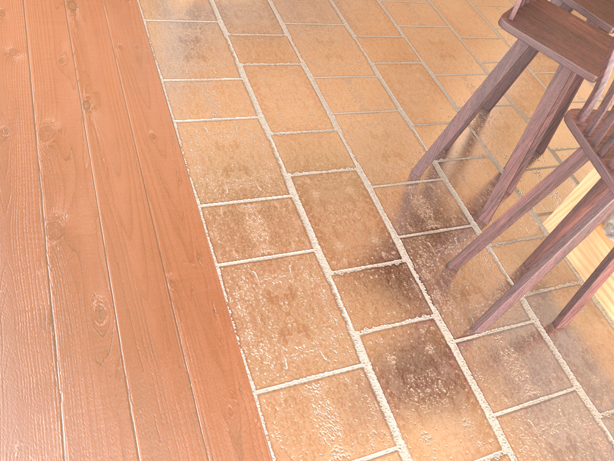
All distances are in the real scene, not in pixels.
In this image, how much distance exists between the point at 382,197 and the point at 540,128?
28.7 inches

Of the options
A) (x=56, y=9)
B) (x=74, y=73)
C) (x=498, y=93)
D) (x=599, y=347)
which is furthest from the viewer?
(x=498, y=93)

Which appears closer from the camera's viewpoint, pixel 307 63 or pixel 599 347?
pixel 599 347

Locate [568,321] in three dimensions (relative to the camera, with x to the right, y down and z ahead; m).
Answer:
(1.09, 0.38, 2.21)

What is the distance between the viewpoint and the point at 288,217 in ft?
7.47

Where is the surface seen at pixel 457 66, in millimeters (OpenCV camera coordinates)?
(961, -1041, 3388)

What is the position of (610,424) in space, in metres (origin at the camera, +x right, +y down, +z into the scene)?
(1.15, 0.74, 2.02)

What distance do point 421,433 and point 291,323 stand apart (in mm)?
587

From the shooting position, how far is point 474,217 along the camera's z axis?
101 inches

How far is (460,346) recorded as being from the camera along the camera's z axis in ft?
6.82

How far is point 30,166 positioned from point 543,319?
7.24 feet

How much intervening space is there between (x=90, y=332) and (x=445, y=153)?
1932 millimetres

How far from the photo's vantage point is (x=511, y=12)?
78.1 inches

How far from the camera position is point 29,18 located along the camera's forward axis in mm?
2684

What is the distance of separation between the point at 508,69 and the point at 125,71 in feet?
5.81

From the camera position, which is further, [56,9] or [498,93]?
[498,93]

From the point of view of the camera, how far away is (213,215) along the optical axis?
219cm

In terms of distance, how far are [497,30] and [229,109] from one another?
2.30 meters

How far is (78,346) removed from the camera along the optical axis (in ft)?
5.67

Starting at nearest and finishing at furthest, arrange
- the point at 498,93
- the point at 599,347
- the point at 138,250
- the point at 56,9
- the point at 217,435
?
the point at 217,435
the point at 138,250
the point at 599,347
the point at 56,9
the point at 498,93

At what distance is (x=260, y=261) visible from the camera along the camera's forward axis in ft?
6.89

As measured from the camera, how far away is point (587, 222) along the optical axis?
1.69m
